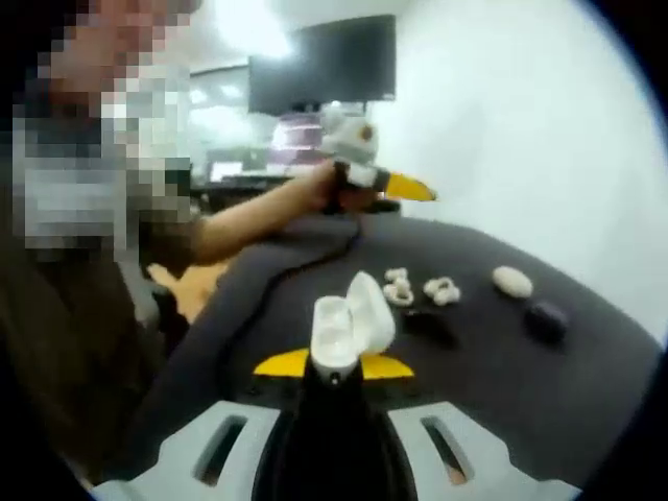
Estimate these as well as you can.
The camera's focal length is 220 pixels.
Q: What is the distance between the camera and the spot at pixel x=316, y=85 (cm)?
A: 60.7
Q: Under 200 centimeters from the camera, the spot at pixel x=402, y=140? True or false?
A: true
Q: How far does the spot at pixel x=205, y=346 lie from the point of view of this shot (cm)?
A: 11.6
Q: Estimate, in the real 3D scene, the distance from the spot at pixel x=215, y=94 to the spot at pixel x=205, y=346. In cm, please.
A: 290.9
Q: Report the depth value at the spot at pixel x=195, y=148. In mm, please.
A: 1994
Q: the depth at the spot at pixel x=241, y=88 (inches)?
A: 74.5
